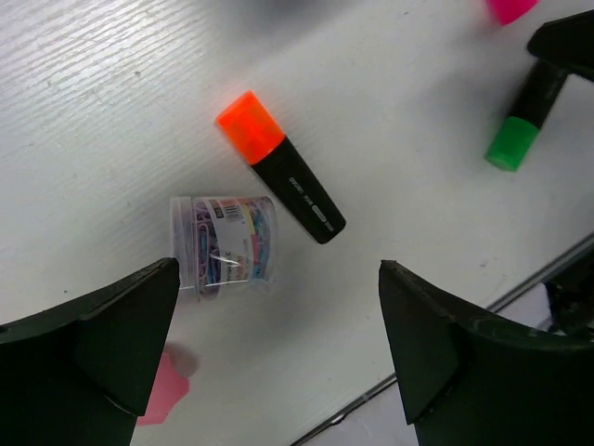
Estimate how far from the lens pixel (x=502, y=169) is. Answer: Roughly 272 mm.
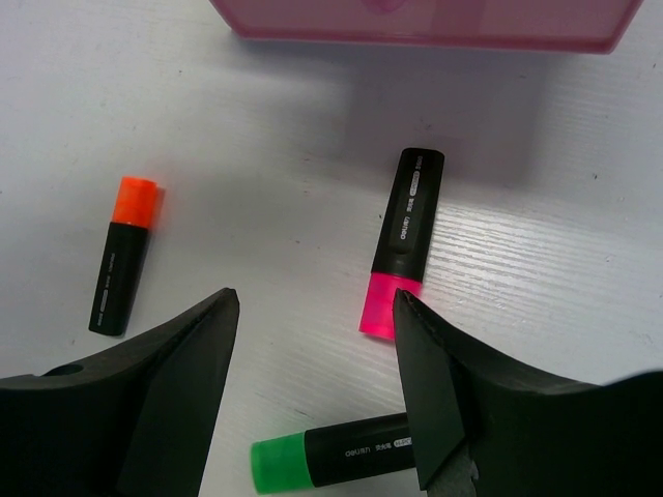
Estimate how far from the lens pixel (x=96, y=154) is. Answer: Roughly 305 mm.
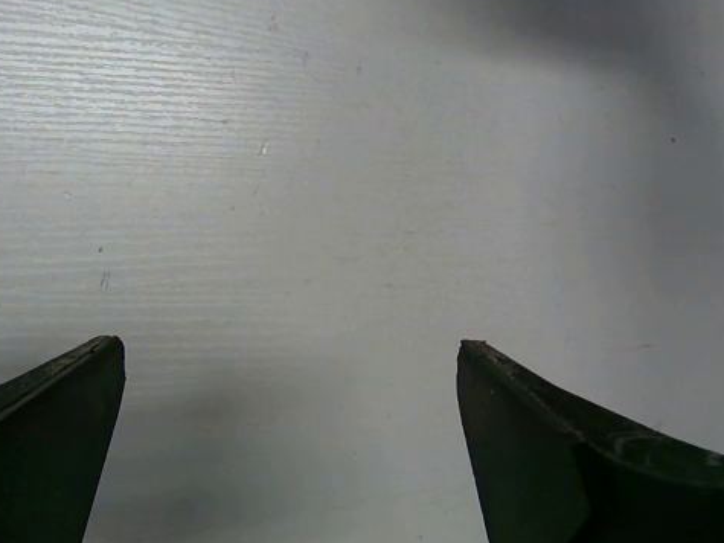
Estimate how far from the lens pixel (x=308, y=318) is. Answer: Roughly 262 mm.
